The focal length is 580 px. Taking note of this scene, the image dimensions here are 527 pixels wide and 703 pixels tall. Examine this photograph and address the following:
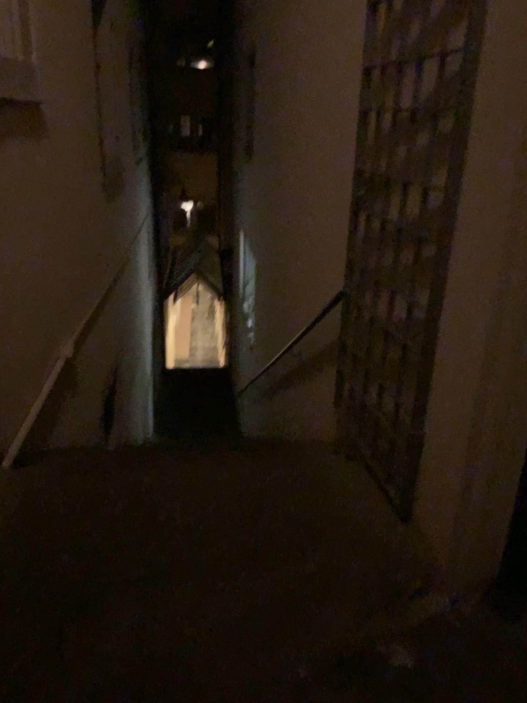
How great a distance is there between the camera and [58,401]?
152 inches

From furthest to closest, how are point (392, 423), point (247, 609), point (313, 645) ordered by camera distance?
point (392, 423) > point (247, 609) > point (313, 645)

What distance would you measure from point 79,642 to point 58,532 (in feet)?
1.62

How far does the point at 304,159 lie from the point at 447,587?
2.94 metres

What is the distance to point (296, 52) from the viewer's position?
13.1ft

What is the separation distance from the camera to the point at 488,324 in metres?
1.51

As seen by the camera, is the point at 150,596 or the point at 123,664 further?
the point at 150,596

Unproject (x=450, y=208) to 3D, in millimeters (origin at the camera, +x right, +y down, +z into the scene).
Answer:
(547, -393, 1700)

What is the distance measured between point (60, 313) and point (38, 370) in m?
0.65

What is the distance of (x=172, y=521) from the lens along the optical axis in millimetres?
2107

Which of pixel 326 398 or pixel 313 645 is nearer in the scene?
pixel 313 645

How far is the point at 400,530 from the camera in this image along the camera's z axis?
2.09m

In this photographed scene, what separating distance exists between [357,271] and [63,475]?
1.48m

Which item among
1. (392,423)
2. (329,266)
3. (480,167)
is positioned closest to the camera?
(480,167)

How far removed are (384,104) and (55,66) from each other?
2364 mm

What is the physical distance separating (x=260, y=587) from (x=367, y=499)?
62 cm

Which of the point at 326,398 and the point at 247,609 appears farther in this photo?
the point at 326,398

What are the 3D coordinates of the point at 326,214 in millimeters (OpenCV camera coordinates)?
(416, -839, 3781)

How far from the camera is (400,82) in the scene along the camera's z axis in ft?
6.72

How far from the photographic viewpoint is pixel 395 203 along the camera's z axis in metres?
2.13

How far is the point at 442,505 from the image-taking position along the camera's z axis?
5.89ft

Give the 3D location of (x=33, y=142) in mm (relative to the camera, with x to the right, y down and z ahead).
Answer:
(-1237, -1083, 3145)

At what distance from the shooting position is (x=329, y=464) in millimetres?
2506
